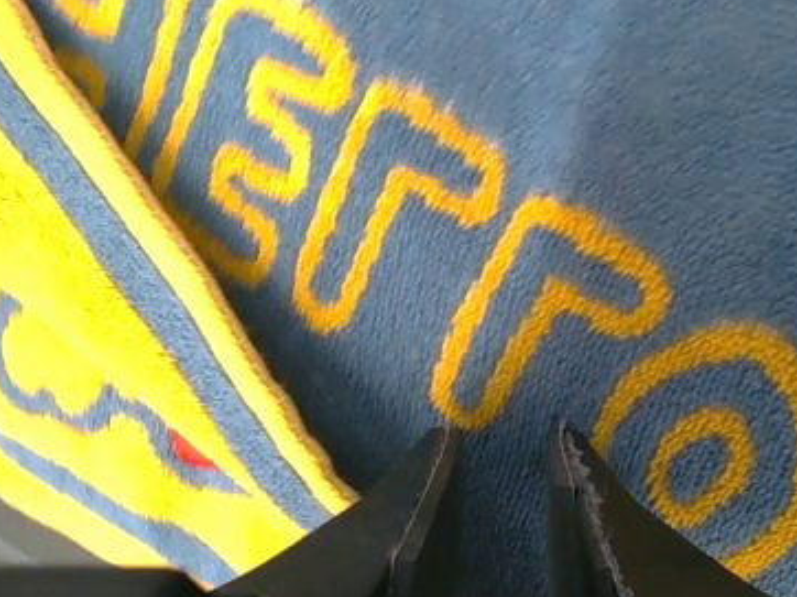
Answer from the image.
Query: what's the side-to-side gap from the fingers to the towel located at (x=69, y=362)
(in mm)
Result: Left by 93 mm.
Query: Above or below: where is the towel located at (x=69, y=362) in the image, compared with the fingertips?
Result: Above.
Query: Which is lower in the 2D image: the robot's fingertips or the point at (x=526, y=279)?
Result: The robot's fingertips.
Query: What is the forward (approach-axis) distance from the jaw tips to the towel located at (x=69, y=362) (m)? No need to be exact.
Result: 0.03 m.
